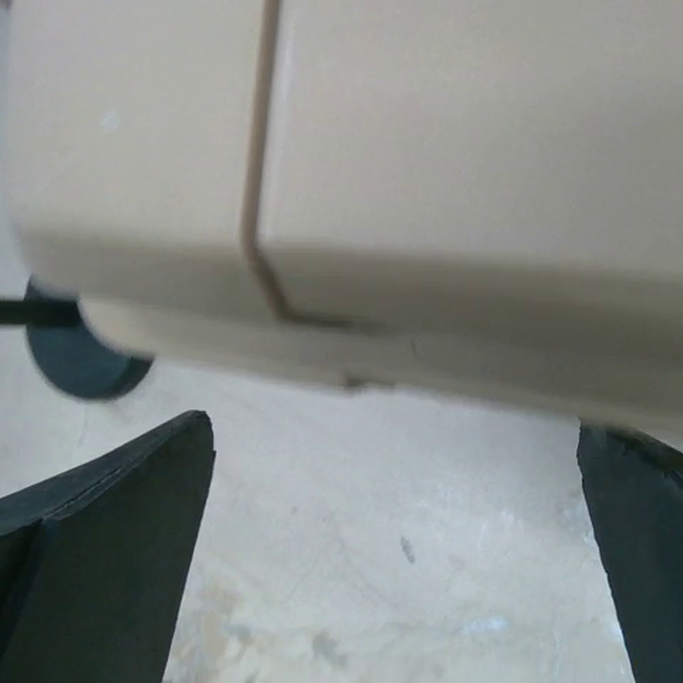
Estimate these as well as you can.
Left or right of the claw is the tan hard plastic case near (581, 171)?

right

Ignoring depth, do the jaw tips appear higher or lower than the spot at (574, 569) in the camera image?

higher

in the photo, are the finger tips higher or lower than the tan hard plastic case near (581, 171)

lower

